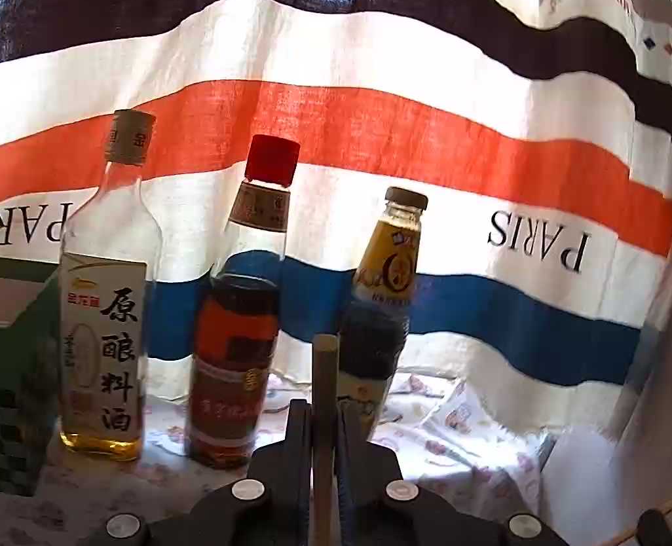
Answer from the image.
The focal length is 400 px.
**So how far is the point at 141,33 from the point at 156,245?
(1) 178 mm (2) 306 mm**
1

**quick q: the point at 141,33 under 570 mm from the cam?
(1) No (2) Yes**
2

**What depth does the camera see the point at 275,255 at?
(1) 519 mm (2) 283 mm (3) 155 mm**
2

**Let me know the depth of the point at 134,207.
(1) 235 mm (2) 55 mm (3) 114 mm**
1

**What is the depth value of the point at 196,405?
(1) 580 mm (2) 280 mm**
2

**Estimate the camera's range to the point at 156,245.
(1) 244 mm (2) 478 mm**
1

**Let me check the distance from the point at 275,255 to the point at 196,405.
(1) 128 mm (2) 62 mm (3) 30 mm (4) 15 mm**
1

